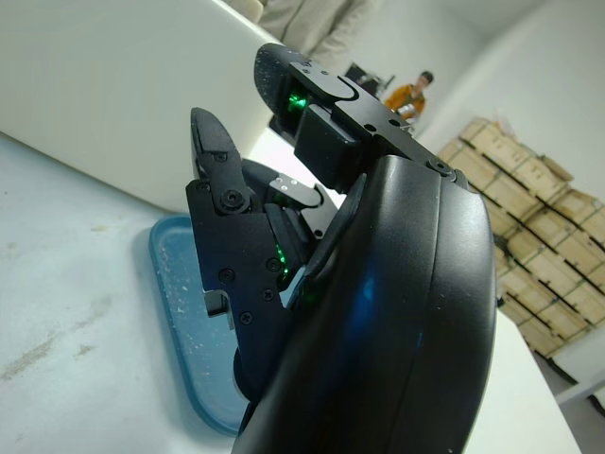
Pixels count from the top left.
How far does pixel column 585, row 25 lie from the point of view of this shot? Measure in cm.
I'd estimate 256 centimetres.
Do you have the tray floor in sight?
Yes
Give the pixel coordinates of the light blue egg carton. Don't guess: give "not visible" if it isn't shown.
not visible
